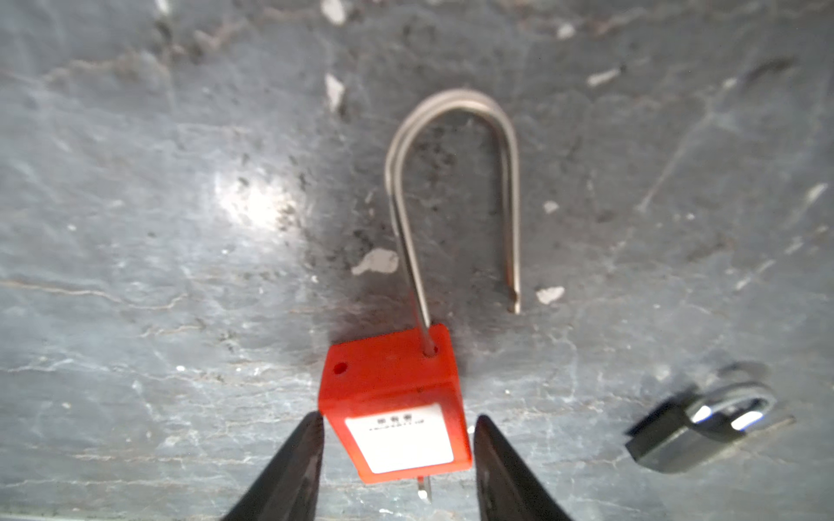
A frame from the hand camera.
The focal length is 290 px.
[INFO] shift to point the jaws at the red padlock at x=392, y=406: Left: 1 mm, up: 19 mm
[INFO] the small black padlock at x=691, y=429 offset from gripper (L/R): Right: 113 mm
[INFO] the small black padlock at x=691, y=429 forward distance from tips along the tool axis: 10 mm
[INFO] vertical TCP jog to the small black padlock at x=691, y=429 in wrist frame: Down: 16 mm
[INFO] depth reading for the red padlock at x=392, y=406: 79 mm
